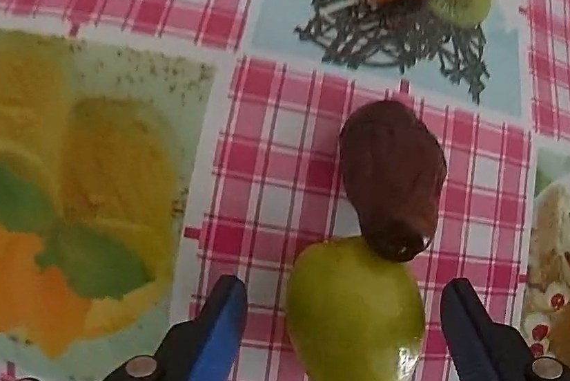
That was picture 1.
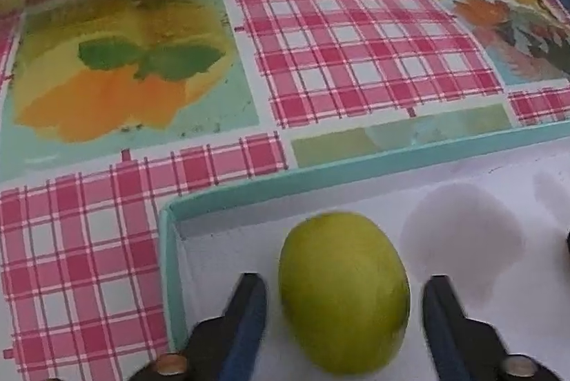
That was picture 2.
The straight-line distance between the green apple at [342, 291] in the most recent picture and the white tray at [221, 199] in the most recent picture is 48 millimetres.
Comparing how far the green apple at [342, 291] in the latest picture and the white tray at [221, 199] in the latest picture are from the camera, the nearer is the green apple.
